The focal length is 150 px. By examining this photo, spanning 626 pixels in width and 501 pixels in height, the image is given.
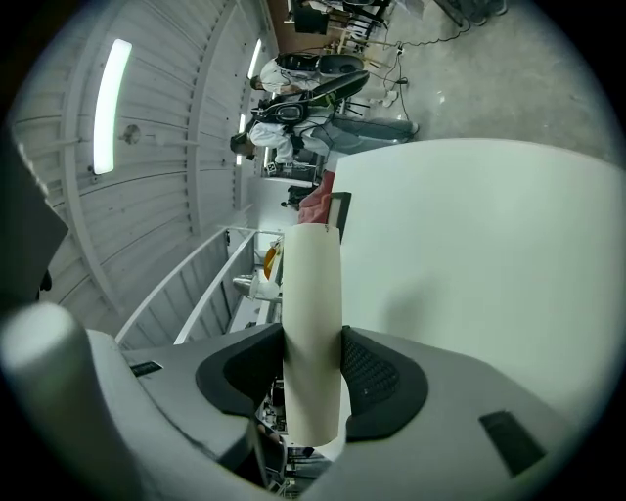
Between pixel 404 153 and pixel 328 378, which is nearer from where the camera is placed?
pixel 328 378

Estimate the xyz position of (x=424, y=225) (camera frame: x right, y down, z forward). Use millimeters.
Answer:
(88, -20, 101)

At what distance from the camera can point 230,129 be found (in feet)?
8.830

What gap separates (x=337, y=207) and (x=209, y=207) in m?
3.474

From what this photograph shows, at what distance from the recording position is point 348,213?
0.283m

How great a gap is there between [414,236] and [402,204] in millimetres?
37

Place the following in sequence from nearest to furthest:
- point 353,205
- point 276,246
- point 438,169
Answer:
point 438,169 < point 353,205 < point 276,246

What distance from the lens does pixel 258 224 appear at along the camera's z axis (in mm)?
5319

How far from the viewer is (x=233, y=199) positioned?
3.870 meters

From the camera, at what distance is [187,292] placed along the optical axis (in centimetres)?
110.1

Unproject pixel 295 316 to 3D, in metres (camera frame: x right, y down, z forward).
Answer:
(-0.013, 0.047, 0.099)

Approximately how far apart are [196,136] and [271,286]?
9.185 ft

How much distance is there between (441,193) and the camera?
84mm

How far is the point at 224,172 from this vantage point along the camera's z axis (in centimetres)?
305.5

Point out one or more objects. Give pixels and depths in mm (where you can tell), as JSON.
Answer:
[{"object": "block", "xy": [311, 294], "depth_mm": 99}, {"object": "table", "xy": [490, 254]}]

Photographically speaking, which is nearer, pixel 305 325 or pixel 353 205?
pixel 305 325

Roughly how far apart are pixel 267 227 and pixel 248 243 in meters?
3.931

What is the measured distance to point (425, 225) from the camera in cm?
10.0
